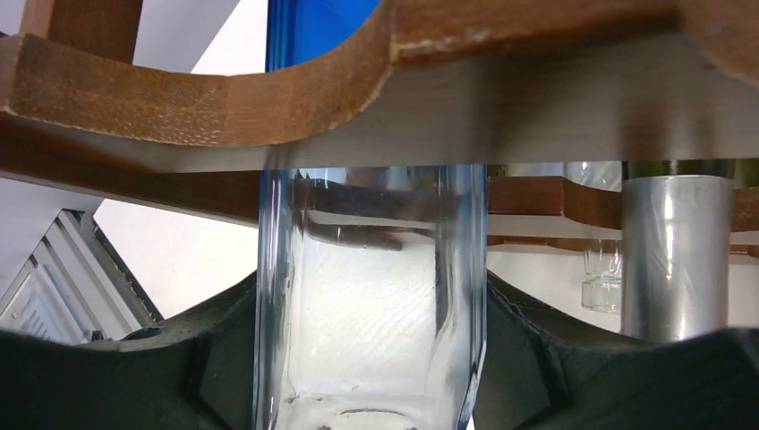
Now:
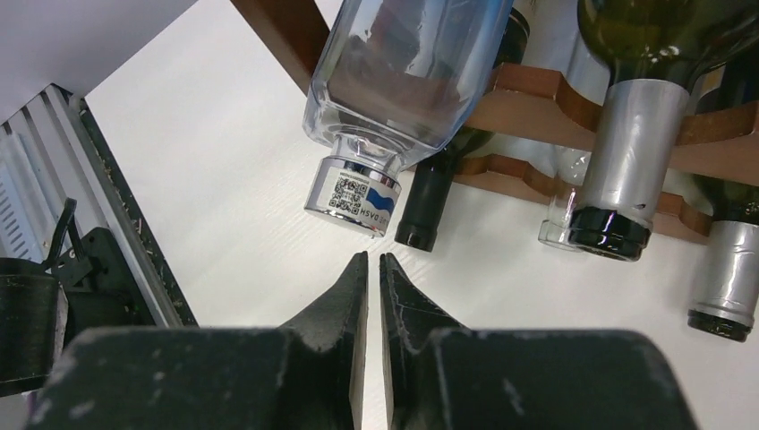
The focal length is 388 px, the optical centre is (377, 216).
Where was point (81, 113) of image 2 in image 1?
[95, 230]
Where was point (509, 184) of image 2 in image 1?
[533, 244]
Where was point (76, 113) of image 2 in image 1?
[90, 231]
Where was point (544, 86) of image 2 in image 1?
[545, 200]
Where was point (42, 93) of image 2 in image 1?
[56, 220]
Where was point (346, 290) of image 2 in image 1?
on the gripper
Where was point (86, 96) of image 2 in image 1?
[94, 214]
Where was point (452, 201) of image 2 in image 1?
hidden
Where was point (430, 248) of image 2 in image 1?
hidden
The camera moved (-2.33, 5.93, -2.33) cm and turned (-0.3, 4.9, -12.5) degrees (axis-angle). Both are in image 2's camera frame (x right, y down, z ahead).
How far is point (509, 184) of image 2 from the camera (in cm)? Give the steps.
Same point in image 1: (533, 244)
Lens distortion: small
With the camera's turn undone = (533, 244) rotated by (0.3, -4.9, 12.5) degrees = (487, 270)
Parallax in y = 270 - 184 = 86 px
Pixels from centre = 270 - 216 = 54 px
Depth = (focal length * move down - pixels from centre * move ahead) / parallax = (388 * 5.93 - 54 * (-2.33)) / 86 = (2300.84 - (-125.82)) / 86 = 2426.66 / 86 = 28.2 cm
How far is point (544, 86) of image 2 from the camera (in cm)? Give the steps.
Same point in image 1: (545, 200)
Lens distortion: small
With the camera's turn undone = (545, 200) rotated by (0.3, -4.9, 12.5) degrees = (507, 231)
Parallax in y = 231 - 86 = 145 px
Pixels from centre = 231 - 216 = 15 px
Depth = (focal length * move down - pixels from centre * move ahead) / parallax = (388 * 5.93 - 15 * (-2.33)) / 145 = (2300.84 - (-34.95)) / 145 = 2335.79 / 145 = 16.1 cm
